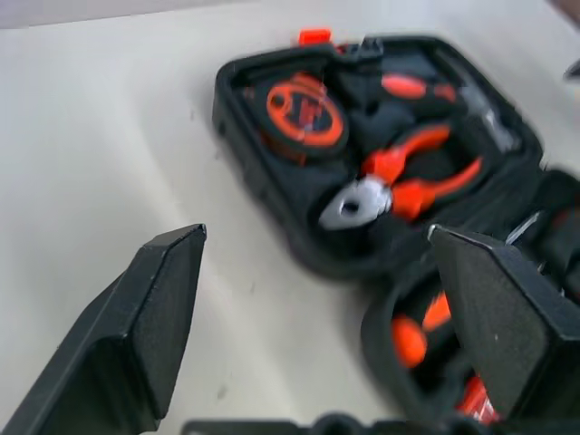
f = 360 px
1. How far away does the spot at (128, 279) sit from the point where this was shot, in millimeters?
68mm.
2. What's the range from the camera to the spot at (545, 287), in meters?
0.066m.
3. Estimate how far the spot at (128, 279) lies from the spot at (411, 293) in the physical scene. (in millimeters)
140mm.
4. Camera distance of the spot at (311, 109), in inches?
8.0in.
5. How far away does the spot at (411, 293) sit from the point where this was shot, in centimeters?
17.3cm.
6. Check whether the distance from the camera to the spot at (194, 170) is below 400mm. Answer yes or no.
Yes.
